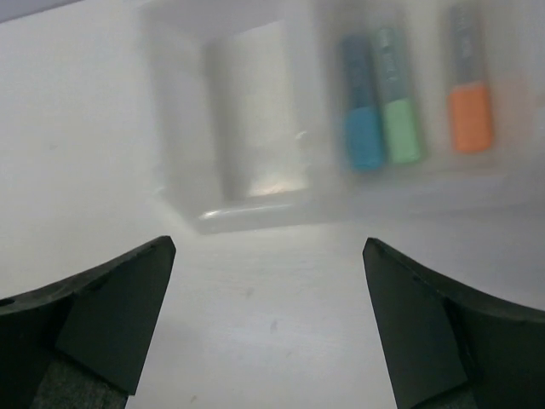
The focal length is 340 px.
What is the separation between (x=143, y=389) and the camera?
36.4 centimetres

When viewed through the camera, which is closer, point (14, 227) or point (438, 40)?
point (438, 40)

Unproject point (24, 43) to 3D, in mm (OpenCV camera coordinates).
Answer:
(-291, -180, 376)

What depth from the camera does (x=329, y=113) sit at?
0.887 feet

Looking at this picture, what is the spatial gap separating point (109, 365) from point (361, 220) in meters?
0.213

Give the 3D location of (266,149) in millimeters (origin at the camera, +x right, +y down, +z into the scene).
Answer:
(-12, -46, 292)

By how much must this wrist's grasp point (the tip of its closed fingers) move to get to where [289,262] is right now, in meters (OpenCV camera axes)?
(0.014, 0.034, 0.146)

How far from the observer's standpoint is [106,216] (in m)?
0.358

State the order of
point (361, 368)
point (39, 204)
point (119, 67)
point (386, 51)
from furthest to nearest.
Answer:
point (39, 204) > point (119, 67) > point (361, 368) > point (386, 51)

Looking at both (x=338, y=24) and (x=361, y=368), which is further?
(x=361, y=368)

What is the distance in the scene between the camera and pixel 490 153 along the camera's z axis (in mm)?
231

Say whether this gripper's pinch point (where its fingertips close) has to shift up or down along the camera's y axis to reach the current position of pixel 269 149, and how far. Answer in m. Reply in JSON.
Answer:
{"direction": "up", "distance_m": 0.065}

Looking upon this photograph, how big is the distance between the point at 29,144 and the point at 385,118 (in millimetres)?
398

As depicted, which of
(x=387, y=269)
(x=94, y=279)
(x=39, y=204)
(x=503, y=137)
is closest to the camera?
(x=94, y=279)

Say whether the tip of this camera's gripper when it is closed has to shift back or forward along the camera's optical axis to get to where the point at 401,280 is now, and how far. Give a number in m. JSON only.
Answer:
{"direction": "back", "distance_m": 0.046}

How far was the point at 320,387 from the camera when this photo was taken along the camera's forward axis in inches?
11.66

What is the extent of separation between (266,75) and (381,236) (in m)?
0.166

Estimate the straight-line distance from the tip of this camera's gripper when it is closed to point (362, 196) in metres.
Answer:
0.142

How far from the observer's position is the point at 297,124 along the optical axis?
28.1cm

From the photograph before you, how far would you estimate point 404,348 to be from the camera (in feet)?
0.332

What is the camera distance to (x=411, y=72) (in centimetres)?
23.9

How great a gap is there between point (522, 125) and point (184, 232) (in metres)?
0.288

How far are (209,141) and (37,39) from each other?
250 mm

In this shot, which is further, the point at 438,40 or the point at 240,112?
the point at 240,112

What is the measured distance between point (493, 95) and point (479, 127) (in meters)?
0.023

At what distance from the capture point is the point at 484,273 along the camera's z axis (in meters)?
0.246

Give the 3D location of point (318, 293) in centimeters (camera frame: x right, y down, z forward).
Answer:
(3.3, 7.9, 28.9)
